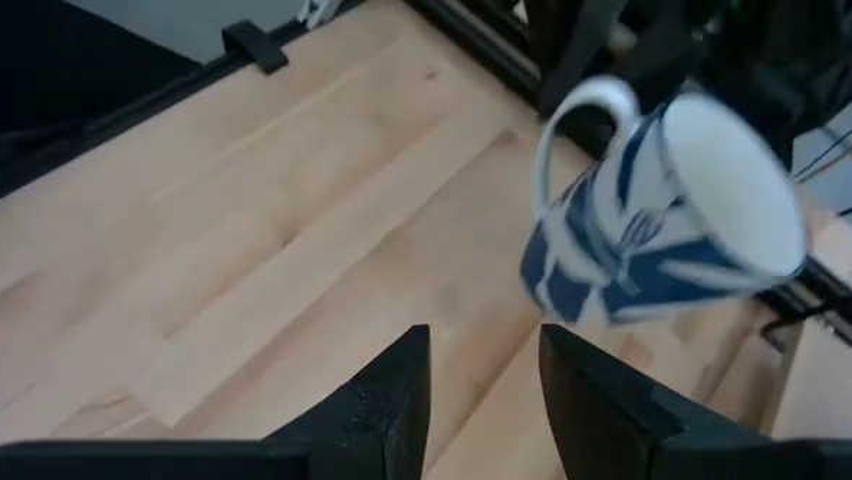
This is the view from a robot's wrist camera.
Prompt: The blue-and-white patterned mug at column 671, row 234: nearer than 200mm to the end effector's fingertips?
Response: yes

